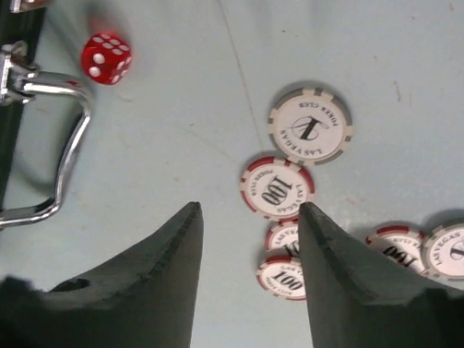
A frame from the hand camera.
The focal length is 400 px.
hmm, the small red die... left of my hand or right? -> left
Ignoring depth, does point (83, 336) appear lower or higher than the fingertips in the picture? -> lower
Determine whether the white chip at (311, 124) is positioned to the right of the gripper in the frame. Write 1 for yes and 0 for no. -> 1
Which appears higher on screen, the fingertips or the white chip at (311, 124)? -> the white chip at (311, 124)
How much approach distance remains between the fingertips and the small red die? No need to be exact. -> 7 cm
